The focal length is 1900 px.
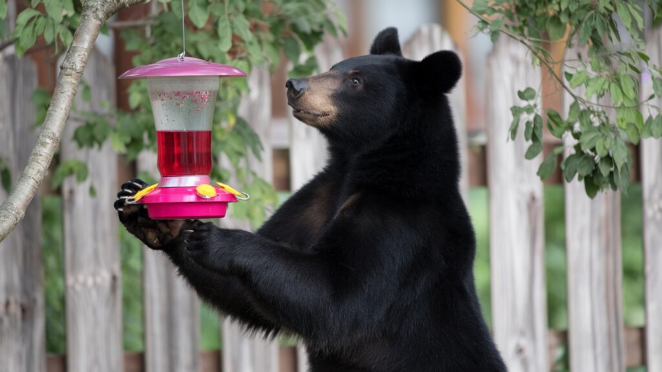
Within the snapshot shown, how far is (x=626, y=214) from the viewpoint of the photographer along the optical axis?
42.7 ft

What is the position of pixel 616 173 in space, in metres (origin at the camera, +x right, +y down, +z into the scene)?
(0.95, -0.04, 6.28)

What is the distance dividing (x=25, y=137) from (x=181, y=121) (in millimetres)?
3512

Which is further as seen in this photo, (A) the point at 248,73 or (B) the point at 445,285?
(A) the point at 248,73

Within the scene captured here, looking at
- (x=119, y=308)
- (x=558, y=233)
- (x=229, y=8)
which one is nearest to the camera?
(x=229, y=8)

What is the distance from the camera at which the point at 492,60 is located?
9.93 meters

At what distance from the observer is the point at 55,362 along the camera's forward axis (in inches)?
373

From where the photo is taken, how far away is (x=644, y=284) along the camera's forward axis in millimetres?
10320

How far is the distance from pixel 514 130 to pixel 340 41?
3530mm

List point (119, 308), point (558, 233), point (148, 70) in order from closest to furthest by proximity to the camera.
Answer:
point (148, 70) < point (119, 308) < point (558, 233)

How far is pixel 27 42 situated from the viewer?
19.1ft

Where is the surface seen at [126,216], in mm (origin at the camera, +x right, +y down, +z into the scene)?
(-658, 99, 6094)

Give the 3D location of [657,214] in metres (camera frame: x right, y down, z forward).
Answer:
(1.77, 0.15, 10.27)

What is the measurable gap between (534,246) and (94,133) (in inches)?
114

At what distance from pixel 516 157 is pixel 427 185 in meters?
3.42

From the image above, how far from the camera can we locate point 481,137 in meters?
10.3

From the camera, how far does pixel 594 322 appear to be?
10227 millimetres

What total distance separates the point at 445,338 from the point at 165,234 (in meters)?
1.08

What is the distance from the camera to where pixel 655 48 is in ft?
33.6

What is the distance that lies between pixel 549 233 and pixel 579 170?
6.53 meters

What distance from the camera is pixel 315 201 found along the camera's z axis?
283 inches

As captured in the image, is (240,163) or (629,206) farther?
(629,206)

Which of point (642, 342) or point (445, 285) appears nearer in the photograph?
point (445, 285)
